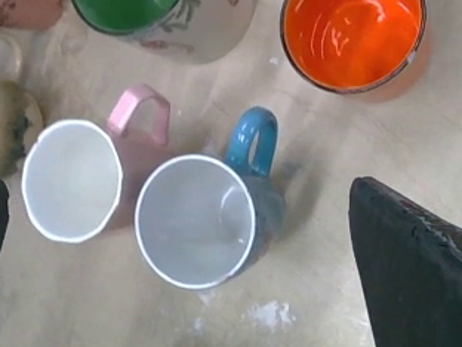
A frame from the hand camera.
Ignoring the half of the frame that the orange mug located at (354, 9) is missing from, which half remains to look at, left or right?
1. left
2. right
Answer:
2
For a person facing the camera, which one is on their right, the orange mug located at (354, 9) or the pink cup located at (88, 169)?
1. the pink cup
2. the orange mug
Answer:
1
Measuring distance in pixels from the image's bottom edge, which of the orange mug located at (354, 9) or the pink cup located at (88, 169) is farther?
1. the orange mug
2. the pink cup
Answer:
1
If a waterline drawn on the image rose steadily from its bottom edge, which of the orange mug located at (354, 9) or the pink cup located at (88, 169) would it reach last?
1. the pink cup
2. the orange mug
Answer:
2
